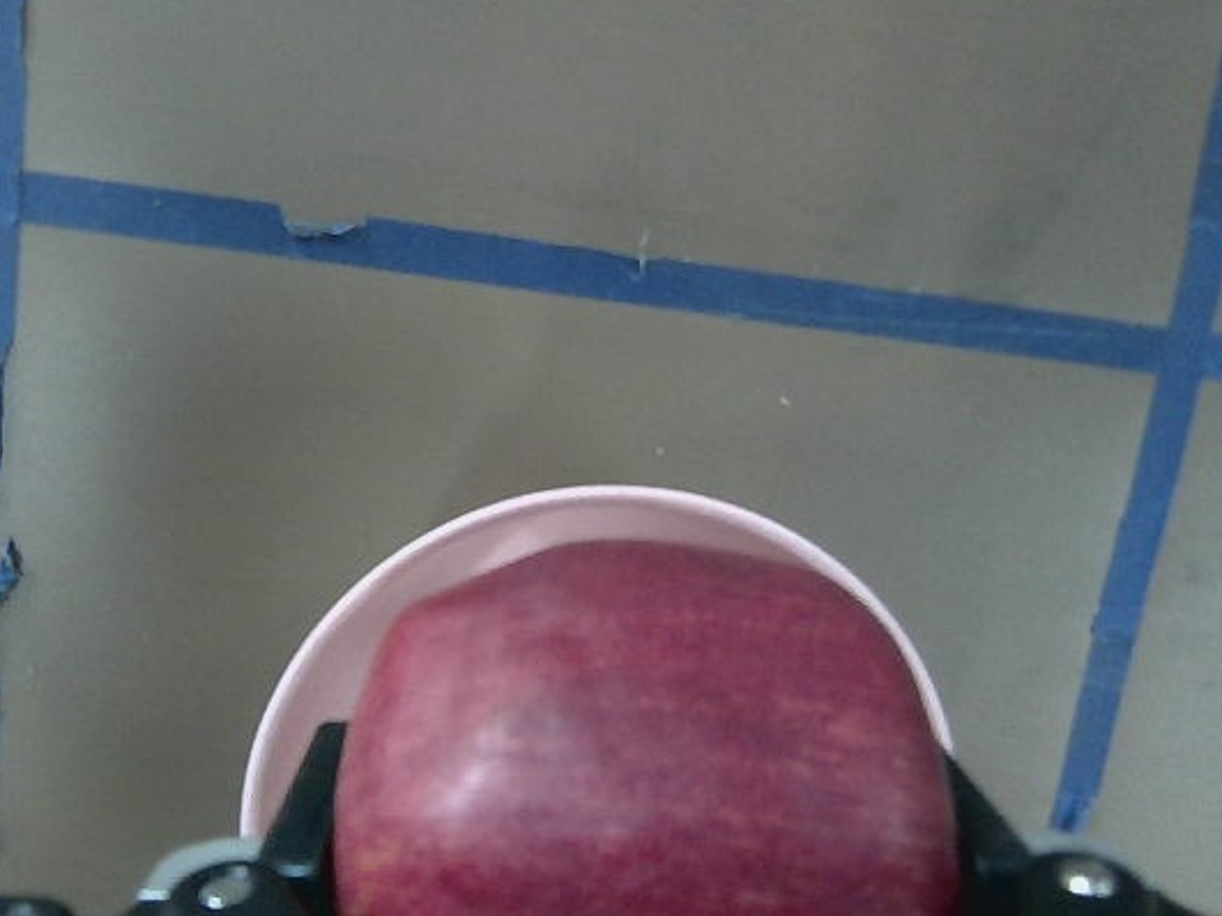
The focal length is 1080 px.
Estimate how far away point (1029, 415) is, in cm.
22.7
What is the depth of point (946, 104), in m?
0.213
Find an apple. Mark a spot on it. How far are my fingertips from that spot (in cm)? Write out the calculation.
Where the fingertips would meet: pixel (616, 775), depth ≈ 15.9 cm
Apple: pixel (645, 818), depth ≈ 11.2 cm
Ahead = object depth − fingertip depth = 11.2 − 15.9 = -4.7 cm
Right of the fingertips ≈ 0.0 cm
Down from the fingertips ≈ -0.7 cm
Straight-line distance = √(ahead² + right² + down²) = √((-4.7)² + 0.0² + (-0.7)²) = 4.8 cm
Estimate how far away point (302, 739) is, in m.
0.179
